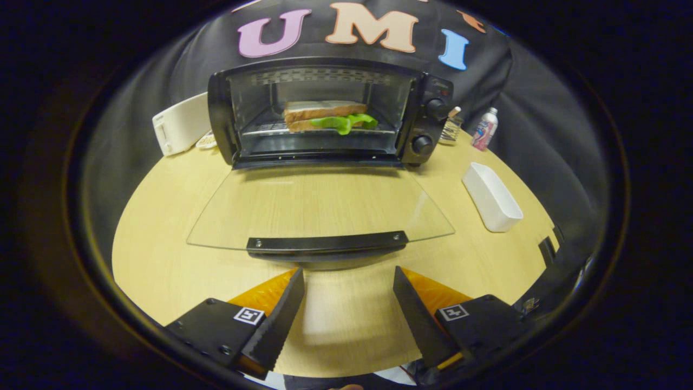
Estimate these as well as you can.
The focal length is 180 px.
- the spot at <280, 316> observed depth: 7.4 cm
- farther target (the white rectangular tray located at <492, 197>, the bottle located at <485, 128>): the bottle
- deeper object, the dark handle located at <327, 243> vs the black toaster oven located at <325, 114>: the black toaster oven
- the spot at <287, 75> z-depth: 18.0 cm
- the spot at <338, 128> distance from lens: 19.4 cm
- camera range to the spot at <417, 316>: 7.6 cm
